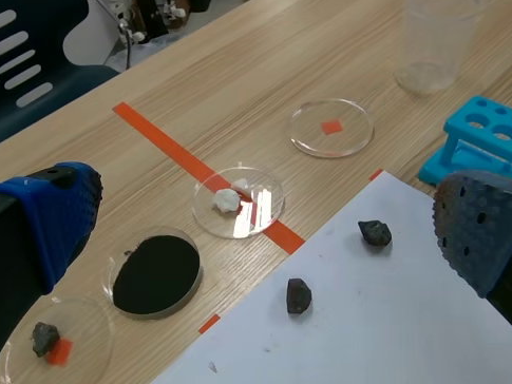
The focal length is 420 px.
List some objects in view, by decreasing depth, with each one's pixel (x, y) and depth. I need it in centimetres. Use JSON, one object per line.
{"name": "clear petri dish", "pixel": [329, 128], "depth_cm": 46.5}
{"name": "clear petri dish", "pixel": [262, 194], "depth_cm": 41.7}
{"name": "white rock", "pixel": [241, 185], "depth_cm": 41.5}
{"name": "white rock", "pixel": [227, 200], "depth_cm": 40.4}
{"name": "clear petri dish", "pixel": [152, 272], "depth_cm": 37.1}
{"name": "dark gray rock", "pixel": [377, 233], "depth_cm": 34.9}
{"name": "dark gray rock", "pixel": [45, 337], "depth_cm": 33.0}
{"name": "dark gray rock", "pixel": [299, 294], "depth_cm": 32.3}

